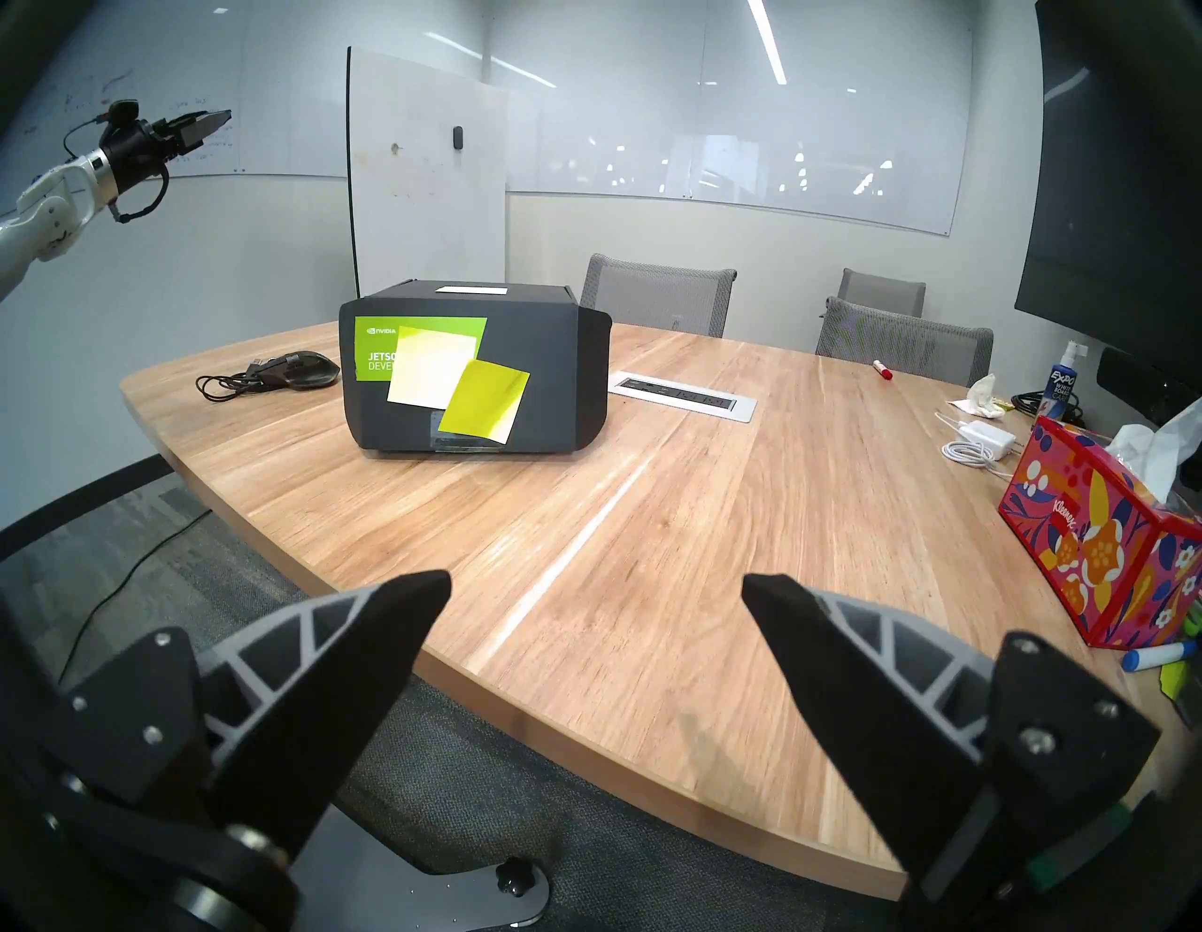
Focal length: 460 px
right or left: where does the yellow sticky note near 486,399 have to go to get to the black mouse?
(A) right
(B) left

B

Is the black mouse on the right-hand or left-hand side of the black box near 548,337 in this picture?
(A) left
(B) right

A

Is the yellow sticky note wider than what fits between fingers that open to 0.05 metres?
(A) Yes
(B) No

A

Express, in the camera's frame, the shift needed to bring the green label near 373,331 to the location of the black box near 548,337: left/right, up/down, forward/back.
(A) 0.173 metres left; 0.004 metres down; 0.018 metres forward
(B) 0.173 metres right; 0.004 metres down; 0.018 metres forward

B

